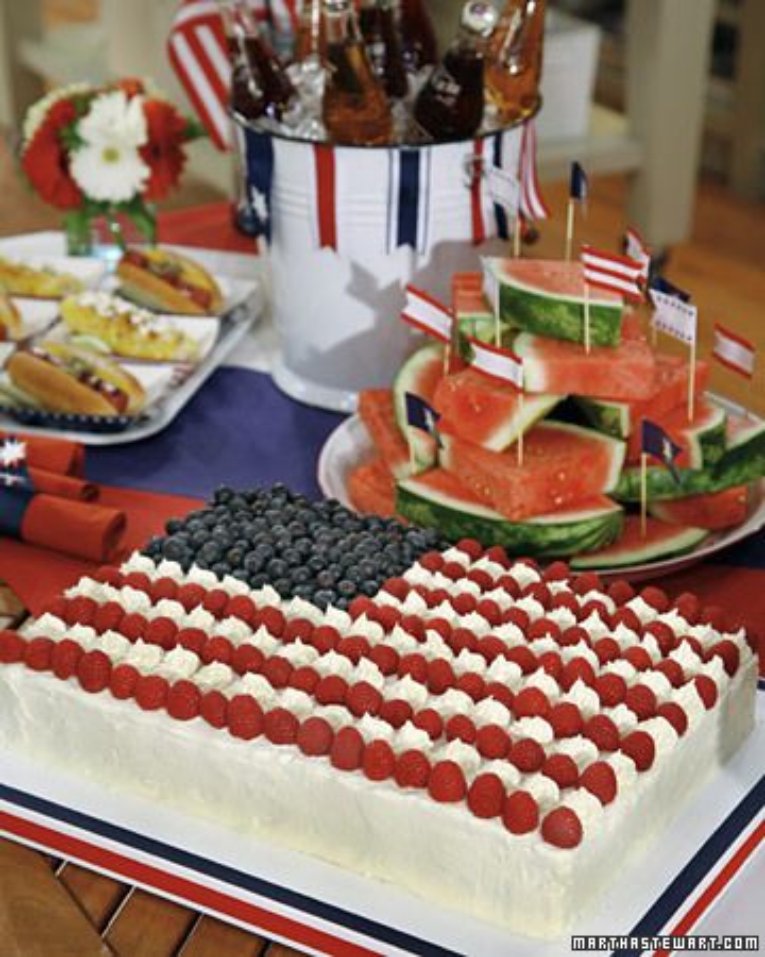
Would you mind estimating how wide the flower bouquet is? roughly 0.19 metres
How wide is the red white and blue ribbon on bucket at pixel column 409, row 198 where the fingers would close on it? About 0.04 metres, judging by the image.
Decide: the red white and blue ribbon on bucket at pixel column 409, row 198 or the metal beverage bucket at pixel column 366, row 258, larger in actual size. the metal beverage bucket
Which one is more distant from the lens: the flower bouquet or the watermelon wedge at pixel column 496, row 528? The flower bouquet sits farther back.
